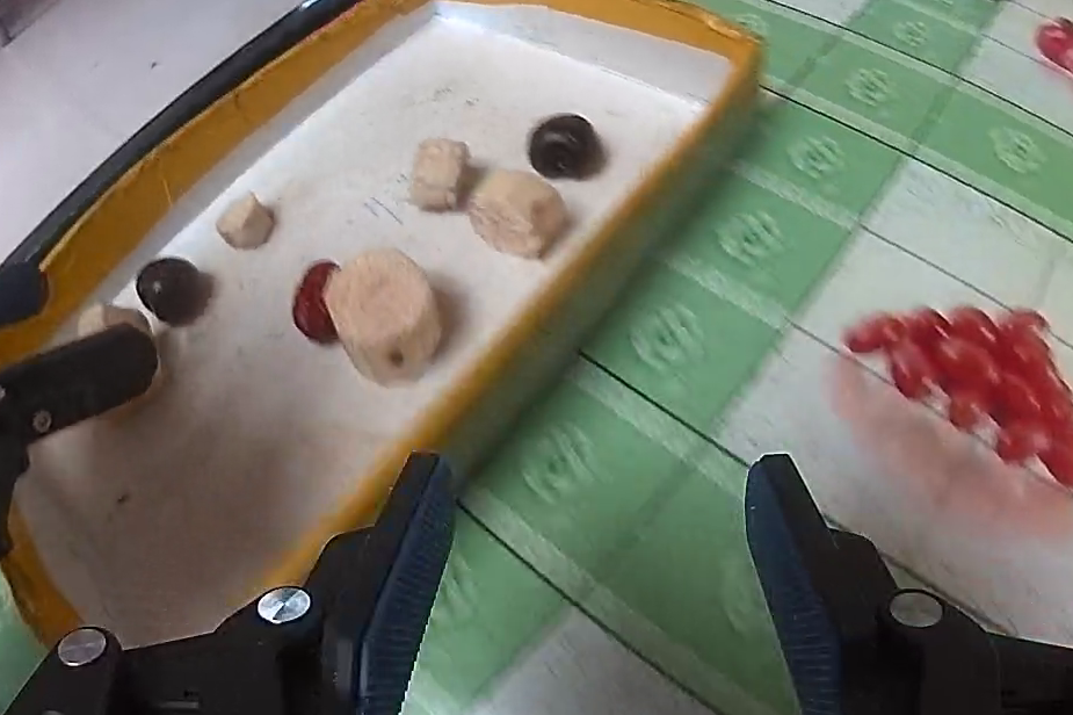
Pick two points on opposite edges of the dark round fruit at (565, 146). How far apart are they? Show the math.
True size ≈ 2.6 cm
Opposite edges: (528, 146), (601, 146)
Size in the image = 601 − 528 = 73 px
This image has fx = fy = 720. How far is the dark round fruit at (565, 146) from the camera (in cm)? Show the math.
Distance from the camera = focal length × true size / size in the image = 720 × 2.6 / 73 = 25.6 cm
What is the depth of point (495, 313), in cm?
23.1
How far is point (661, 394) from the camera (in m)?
0.209
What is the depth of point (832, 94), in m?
0.277
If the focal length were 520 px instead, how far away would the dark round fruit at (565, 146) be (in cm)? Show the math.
Distance from the camera = focal length × true size / size in the image = 520 × 2.6 / 73 = 18.5 cm
